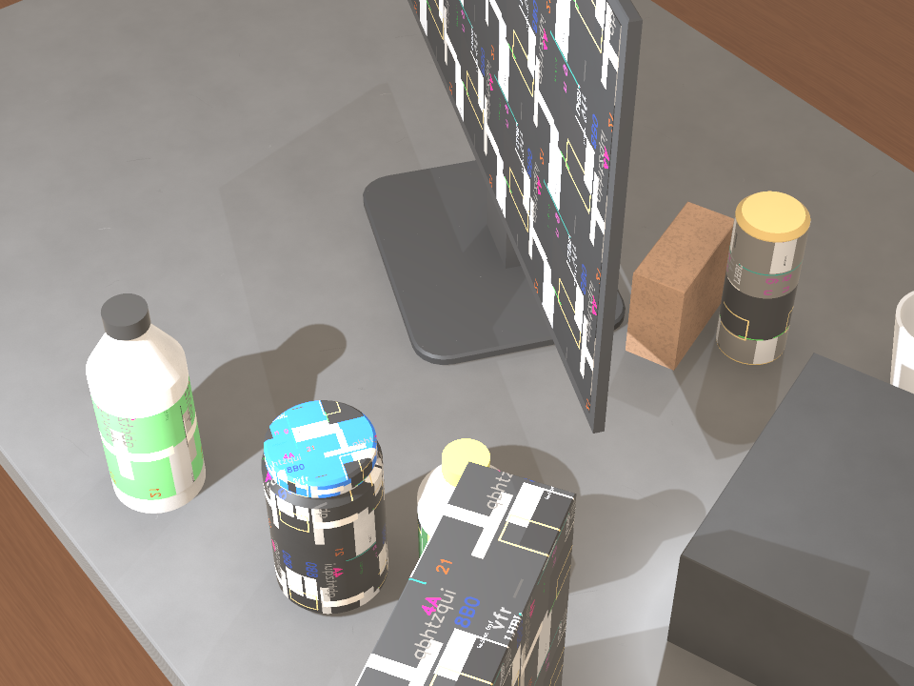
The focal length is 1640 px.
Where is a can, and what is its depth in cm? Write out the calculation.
Location: (762, 276)
Edges: (725, 270), (797, 285)
Span in the image = √((797 - 725)² + (285 - 270)²) = 74 px
Actual span ≈ 5.2 cm
Distance from the camera = focal length × actual span / span in the image = 1640 × 5.2 / 74 = 115.2 cm
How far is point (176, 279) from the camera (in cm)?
131.0
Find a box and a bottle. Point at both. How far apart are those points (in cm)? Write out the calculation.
Box: at (679, 286), depth ≈ 118.3 cm
Bottle: at (145, 410), depth ≈ 107.0 cm
Difference across the image ≈ 37.3 cm
Depth difference = 118.3 - 107.0 = 11.3 cm
Straight-line distance = √(difference across the image² + depth difference²) = √(37.3² + 11.3²) = 39.0 cm
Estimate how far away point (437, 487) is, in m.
1.02
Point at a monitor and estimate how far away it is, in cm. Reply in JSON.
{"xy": [541, 178], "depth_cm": 109.5}
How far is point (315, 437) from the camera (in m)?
1.01
